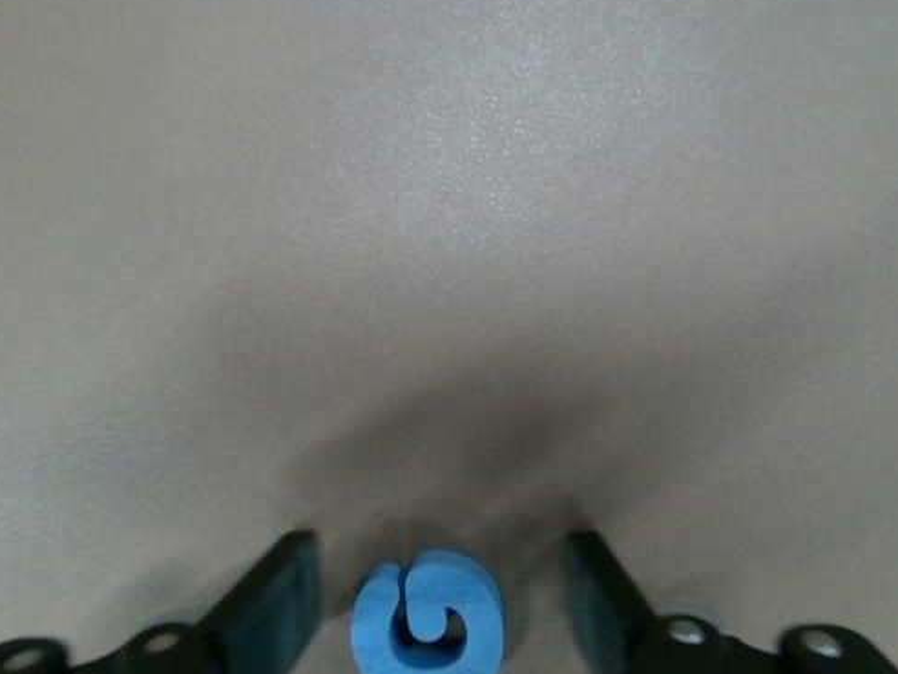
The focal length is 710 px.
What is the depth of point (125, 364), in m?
0.147
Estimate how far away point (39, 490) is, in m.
0.148
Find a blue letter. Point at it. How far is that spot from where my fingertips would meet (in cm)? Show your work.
Where the fingertips would meet: at (443, 554), depth ≈ 16.4 cm
Blue letter: at (426, 638), depth ≈ 14.3 cm
Forward = object depth − fingertip depth = 14.3 − 16.4 = -2.1 cm
Right of the fingertips ≈ -0.2 cm
Down from the fingertips ≈ 1.0 cm
Distance = √(forward² + right² + down²) = √((-2.1)² + (-0.2)² + 1.0²) = 2.3 cm
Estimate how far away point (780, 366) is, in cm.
14.6
